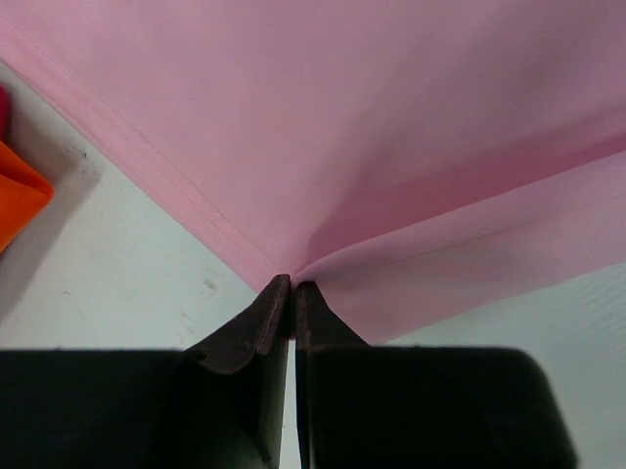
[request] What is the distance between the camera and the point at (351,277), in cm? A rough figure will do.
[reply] 16 cm
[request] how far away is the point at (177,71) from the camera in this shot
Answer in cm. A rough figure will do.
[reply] 15 cm
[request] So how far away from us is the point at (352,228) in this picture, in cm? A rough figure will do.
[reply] 16 cm
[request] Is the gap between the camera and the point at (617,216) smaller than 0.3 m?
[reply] Yep
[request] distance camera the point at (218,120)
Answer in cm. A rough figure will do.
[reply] 15 cm
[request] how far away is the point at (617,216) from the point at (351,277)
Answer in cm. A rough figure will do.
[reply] 9 cm
